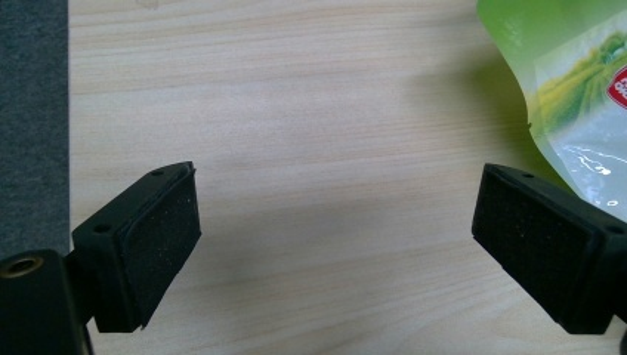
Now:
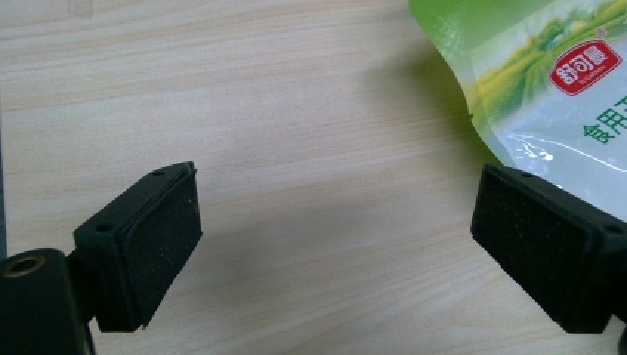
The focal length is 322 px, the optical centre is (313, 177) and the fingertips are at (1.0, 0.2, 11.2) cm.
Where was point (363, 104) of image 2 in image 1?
[414, 107]
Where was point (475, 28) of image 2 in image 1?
[540, 37]
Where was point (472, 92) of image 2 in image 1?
[533, 101]
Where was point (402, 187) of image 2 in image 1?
[450, 192]
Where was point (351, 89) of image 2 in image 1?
[403, 92]
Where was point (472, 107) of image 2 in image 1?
[531, 116]
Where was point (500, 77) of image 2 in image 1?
[561, 88]
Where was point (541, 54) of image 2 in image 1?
[601, 67]
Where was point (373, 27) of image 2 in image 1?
[427, 32]
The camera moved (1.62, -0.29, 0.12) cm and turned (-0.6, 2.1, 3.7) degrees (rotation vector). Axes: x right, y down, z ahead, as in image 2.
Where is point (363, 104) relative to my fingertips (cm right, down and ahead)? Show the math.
Match in image 1: (414, 107)
Lens distortion: small
With the camera's turn undone = (414, 107) rotated by (0.6, -2.1, -3.7) degrees = (397, 98)
Shift in x = 397 - 363 = 34 px
Pixels from centre = 397 - 313 = 84 px
Depth = (focal length × move right - pixels from centre × move ahead) / shift = (322 × 1.62 - 84 × 0.12) / 34 = (521.64 - 10.08) / 34 = 511.56 / 34 = 15.0 cm
Right of the camera = (x - centre x) × depth / focal length = (363 - 313) × 15.0 / 322 = 2.3 cm
Down from the camera = (y - centre y) × depth / focal length = (104 - 177) × 15.0 / 322 = -3.4 cm
Offset = (right, down, depth) - fingertips = (2.3, -3.4, 15.0) - (1.0, 0.2, 11.2) = (1.3, -3.6, 3.8) cm
Between the fingers? no
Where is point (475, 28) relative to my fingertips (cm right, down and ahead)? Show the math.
Match in image 1: (540, 37)
Lens distortion: small
With the camera's turn undone = (540, 37) rotated by (0.6, -2.1, -3.7) degrees = (514, 23)
Shift in x = 514 - 475 = 39 px
Pixels from centre = 514 - 313 = 201 px
Depth = (focal length × move right - pixels from centre × move ahead) / shift = (322 × 1.62 - 201 × 0.12) / 39 = (521.64 - 24.12) / 39 = 497.52 / 39 = 12.8 cm
Right of the camera = (x - centre x) × depth / focal length = (475 - 313) × 12.8 / 322 = 6.4 cm
Down from the camera = (y - centre y) × depth / focal length = (28 - 177) × 12.8 / 322 = -5.9 cm
Offset = (right, down, depth) - fingertips = (6.4, -5.9, 12.8) - (1.0, 0.2, 11.2) = (5.4, -6.1, 1.6) cm
Between the fingers? no
